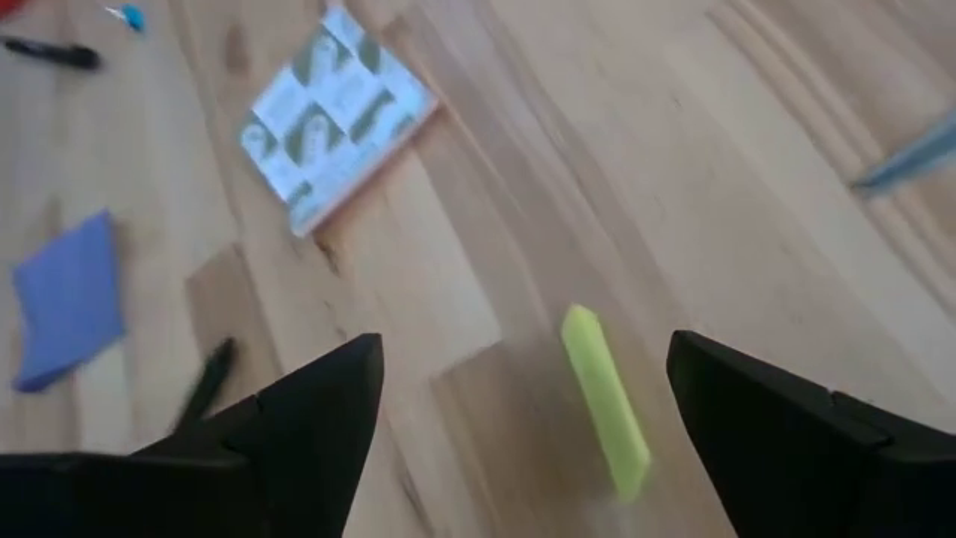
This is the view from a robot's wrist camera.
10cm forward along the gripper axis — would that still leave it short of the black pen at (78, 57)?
Yep.

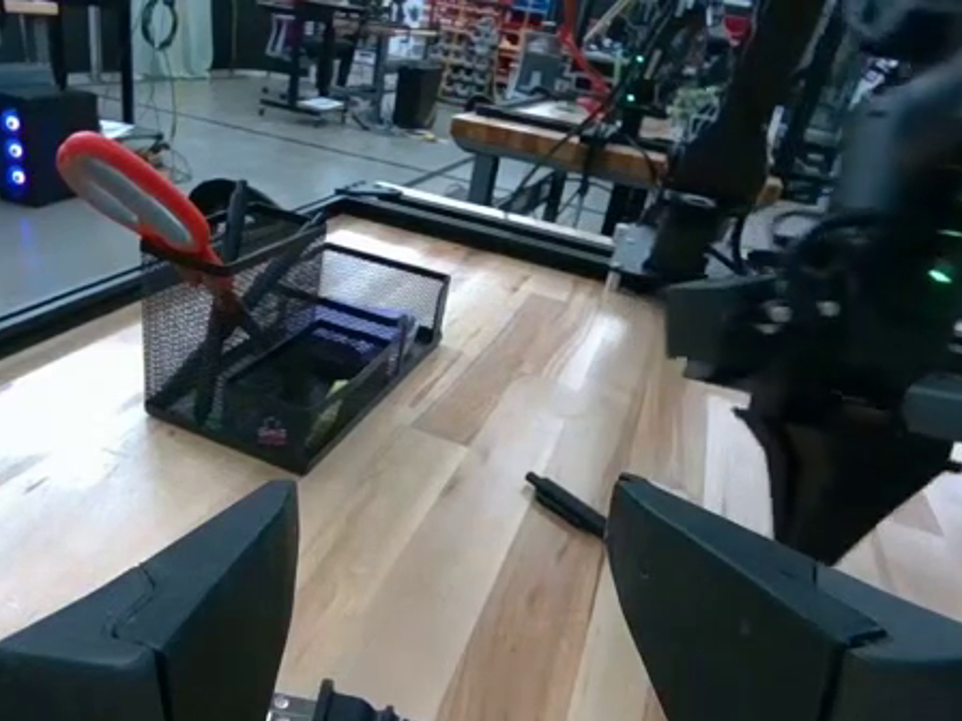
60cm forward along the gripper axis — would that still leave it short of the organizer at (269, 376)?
Nope.

